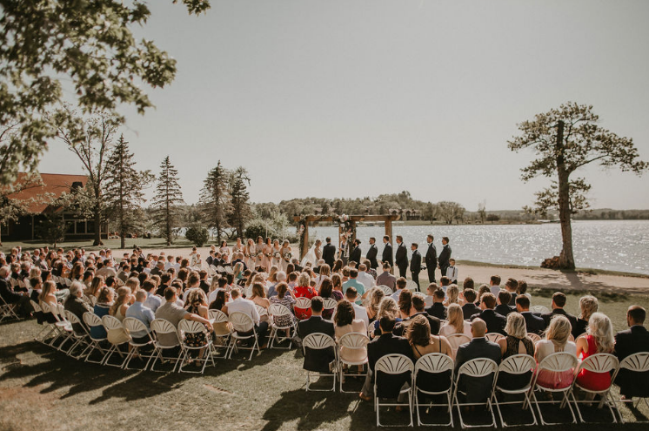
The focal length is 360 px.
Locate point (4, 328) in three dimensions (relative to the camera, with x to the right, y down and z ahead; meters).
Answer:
(-8.10, 2.87, 9.46)

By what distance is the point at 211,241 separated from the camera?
45.4m

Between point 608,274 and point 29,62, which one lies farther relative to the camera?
point 608,274

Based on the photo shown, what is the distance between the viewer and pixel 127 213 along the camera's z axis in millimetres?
37952

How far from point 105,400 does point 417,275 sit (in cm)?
1111

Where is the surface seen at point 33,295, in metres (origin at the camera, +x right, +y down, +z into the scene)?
(-6.80, 1.87, 8.71)

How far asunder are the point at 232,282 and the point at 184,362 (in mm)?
2033

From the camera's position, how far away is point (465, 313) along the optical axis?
6444 mm

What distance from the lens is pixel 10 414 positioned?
5.13m

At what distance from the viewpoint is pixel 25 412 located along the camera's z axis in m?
5.16

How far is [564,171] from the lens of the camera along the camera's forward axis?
20895 millimetres

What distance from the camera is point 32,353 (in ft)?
25.1

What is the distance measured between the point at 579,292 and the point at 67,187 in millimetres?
47207

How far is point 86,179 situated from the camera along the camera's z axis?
45297 mm

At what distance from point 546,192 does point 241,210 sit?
37.4m

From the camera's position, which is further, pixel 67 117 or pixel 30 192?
pixel 30 192

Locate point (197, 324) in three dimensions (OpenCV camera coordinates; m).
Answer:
(-2.21, 1.90, 6.44)

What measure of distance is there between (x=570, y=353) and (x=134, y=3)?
733 centimetres

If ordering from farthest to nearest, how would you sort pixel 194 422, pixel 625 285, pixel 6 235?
pixel 6 235, pixel 625 285, pixel 194 422

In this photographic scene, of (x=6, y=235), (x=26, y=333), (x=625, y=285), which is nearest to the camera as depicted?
(x=26, y=333)

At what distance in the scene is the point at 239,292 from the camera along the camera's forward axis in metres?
7.28

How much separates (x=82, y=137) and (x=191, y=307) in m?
3.47

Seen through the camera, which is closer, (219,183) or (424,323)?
(424,323)
